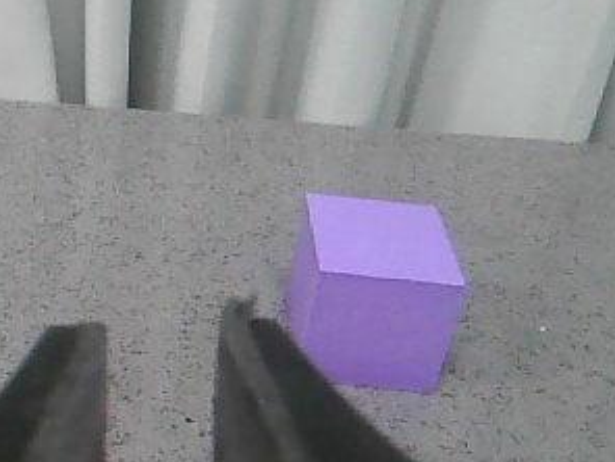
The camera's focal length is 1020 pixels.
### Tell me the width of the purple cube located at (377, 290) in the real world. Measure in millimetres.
78 millimetres

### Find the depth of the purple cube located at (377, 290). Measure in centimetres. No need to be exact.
42 centimetres

